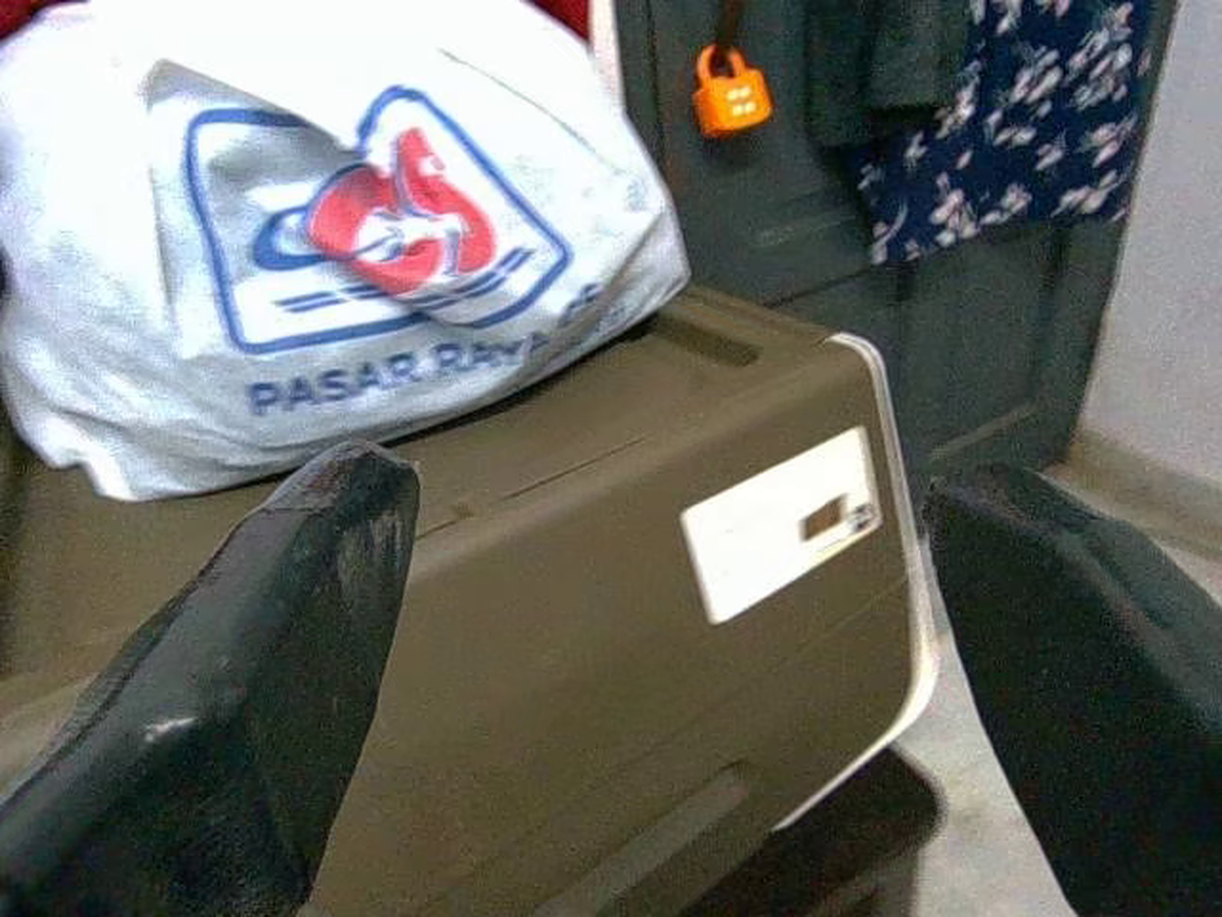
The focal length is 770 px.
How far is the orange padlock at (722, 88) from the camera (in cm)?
73.8
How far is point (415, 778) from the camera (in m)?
0.27
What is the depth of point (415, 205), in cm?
31.9
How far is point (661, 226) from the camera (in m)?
0.41
